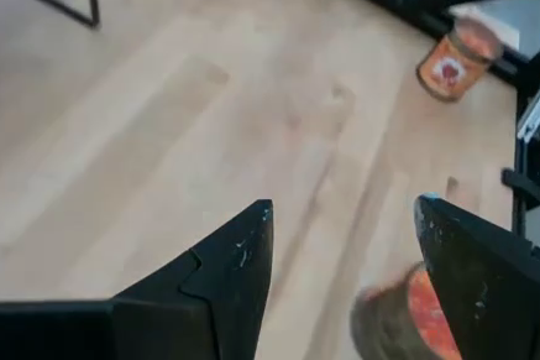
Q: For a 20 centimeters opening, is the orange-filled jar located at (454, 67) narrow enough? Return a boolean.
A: True
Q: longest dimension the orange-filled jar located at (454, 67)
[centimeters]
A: 11.2 centimeters
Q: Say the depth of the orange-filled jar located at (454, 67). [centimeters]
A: 52.3 centimeters
